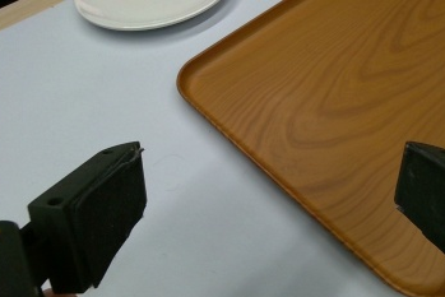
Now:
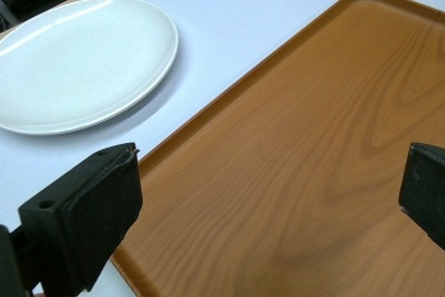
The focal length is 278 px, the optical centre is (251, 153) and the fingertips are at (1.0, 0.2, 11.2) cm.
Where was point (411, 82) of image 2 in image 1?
[437, 3]
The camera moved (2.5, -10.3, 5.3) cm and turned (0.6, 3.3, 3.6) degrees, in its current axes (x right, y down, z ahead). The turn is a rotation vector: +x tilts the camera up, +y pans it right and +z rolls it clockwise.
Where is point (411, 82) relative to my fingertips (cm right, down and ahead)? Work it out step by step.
In image 1: (437, 3)
Lens distortion: small
Without the rotation = (437, 3) rotated by (-0.6, -3.3, -3.6) degrees = (405, 1)
Shift in y = 1 − 82 = -81 px
Pixels from centre = 1 − 153 = -152 px
Depth = (focal length × move down − pixels from centre × move ahead) / shift = (278 × (-10.3) − (-152) × 5.3) / (-81) = (-2863.4 − (-805.6)) / (-81) = -2057.8 / (-81) = 25.4 cm
Right of the camera = (x − centre x) × depth / focal length = (411 − 251) × 25.4 / 278 = 14.6 cm
Down from the camera = (y − centre y) × depth / focal length = (82 − 153) × 25.4 / 278 = -6.5 cm
From the fingertips = (right, down, depth) − fingertips = (14.6, -6.5, 25.4) − (1.0, 0.2, 11.2) = (13.6, -6.7, 14.2) cm
If I closed now, would that point be between the fingertips? no
